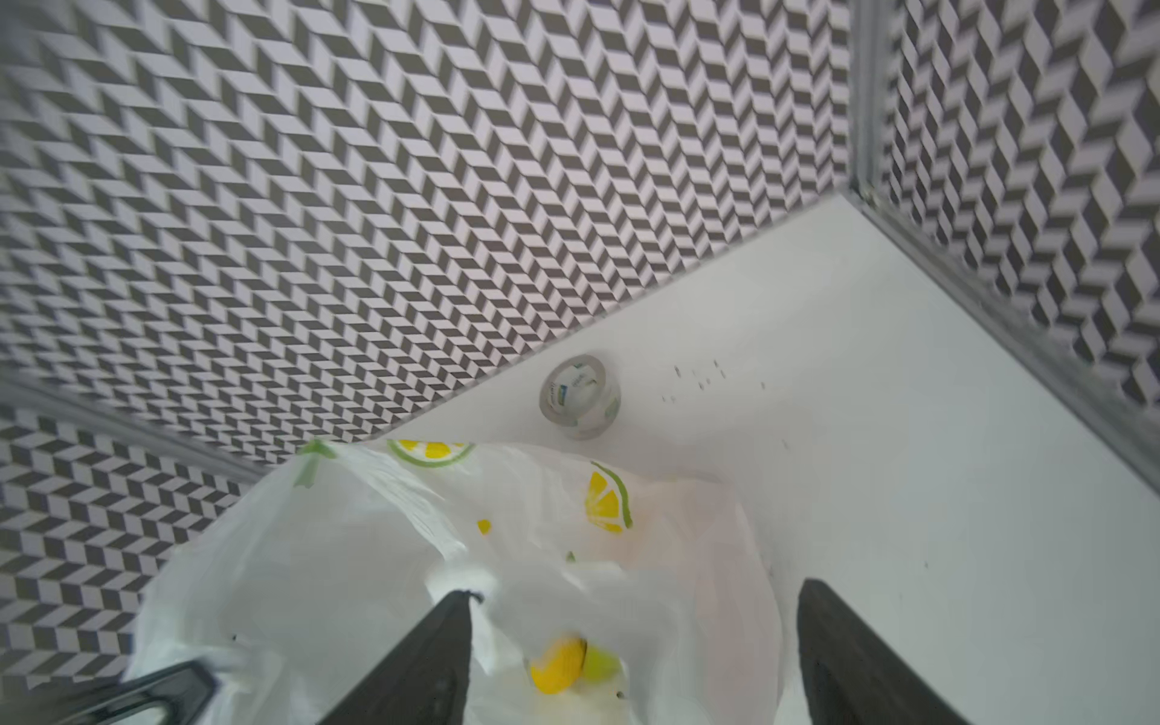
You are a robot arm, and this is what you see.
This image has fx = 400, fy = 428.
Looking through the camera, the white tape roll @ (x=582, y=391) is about 54.4 centimeters away.
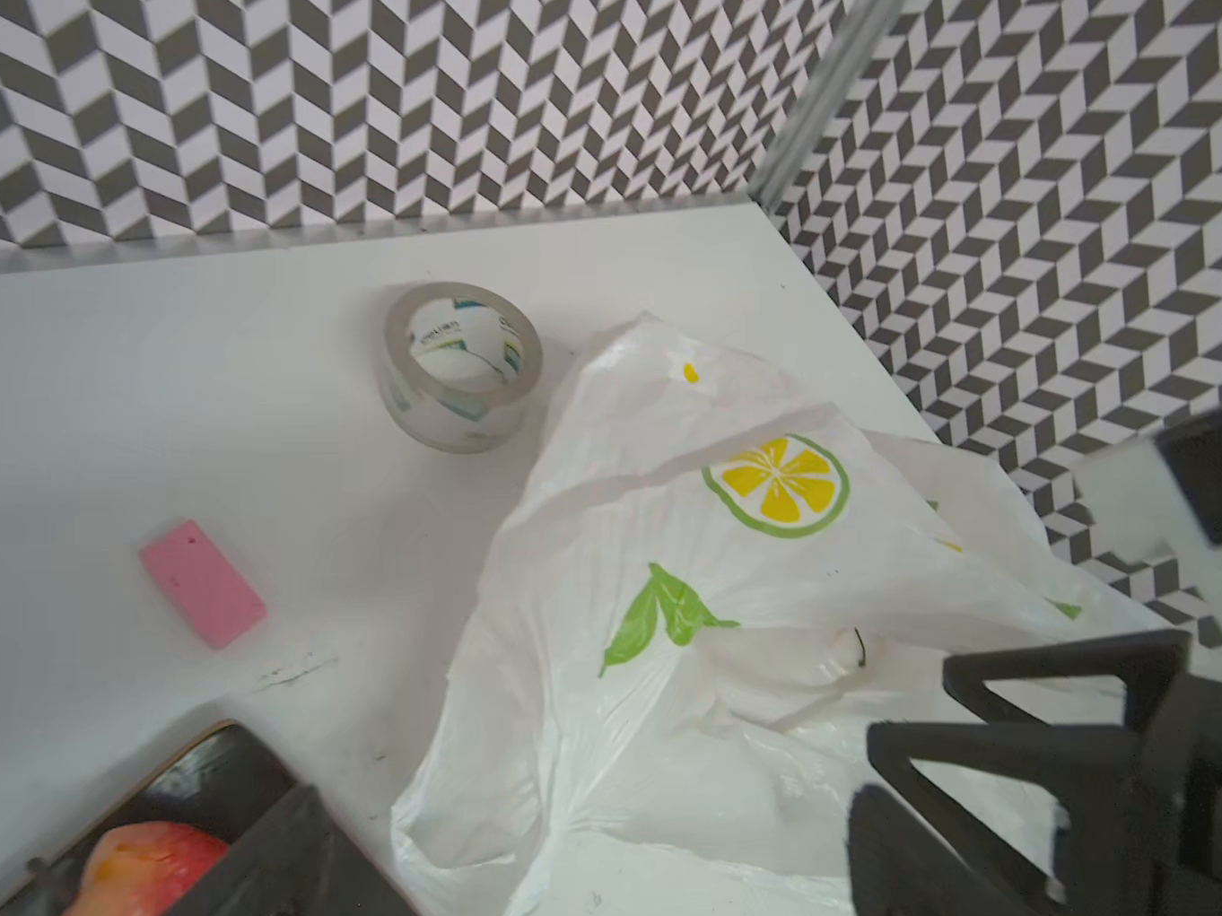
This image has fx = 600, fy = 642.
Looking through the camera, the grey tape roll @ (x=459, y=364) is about 44.5 centimeters away.
